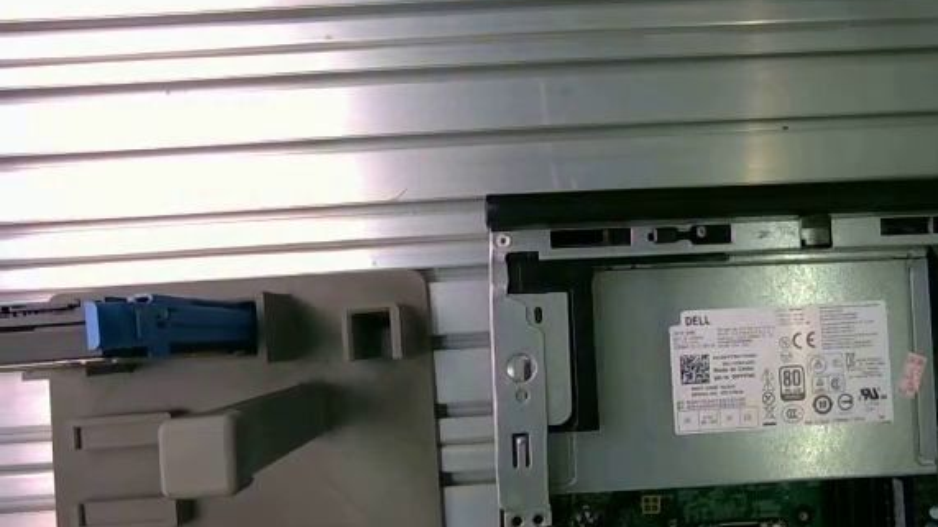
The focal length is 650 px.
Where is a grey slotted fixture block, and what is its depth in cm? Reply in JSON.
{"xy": [298, 432], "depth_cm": 32.7}
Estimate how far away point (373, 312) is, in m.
0.343
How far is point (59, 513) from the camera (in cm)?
36.5
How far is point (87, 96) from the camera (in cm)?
38.0
